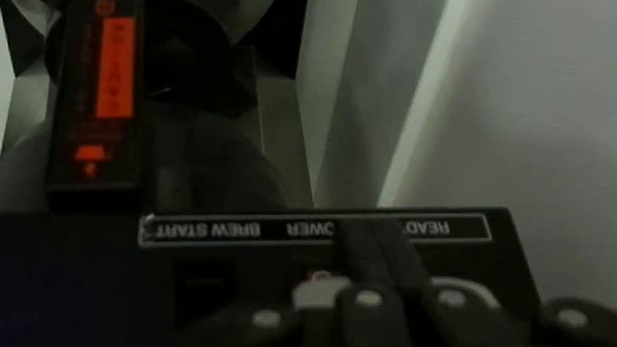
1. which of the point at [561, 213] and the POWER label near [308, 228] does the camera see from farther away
the point at [561, 213]
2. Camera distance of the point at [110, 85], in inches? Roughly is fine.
8 inches
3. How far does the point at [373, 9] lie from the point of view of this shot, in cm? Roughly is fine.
53 centimetres
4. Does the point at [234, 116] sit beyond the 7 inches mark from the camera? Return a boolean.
true
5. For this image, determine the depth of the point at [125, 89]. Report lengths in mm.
206 millimetres
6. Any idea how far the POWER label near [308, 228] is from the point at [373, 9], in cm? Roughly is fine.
37 centimetres
